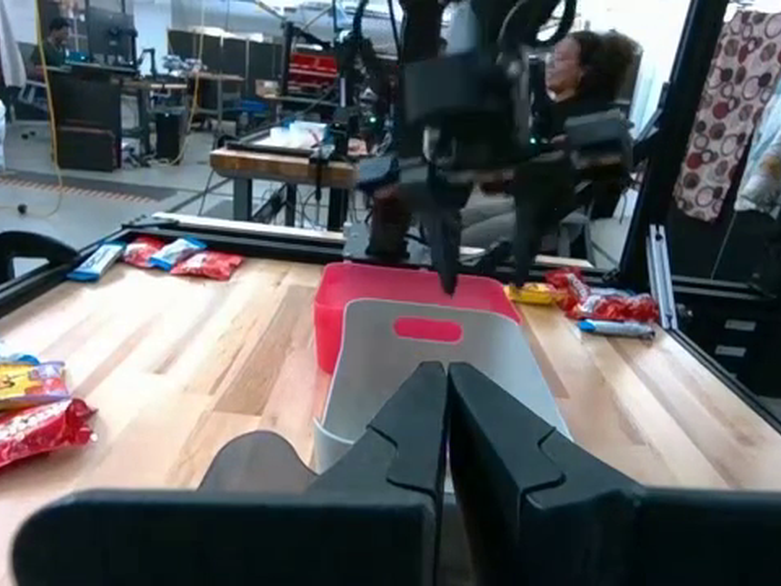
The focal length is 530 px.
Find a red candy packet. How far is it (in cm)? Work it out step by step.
Location: (212, 266)
Endpoints: (182, 261), (235, 268)
Apparent span = √((235 − 182)² + (268 − 261)²) = 53 px
Actual span ≈ 6.9 cm
Distance = focal length × actual span / apparent span = 530 × 6.9 / 53 = 69.0 cm
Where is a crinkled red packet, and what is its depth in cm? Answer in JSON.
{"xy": [46, 428], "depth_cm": 33.5}
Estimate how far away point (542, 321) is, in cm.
65.0
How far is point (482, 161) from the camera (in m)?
0.34
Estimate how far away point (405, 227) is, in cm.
74.4
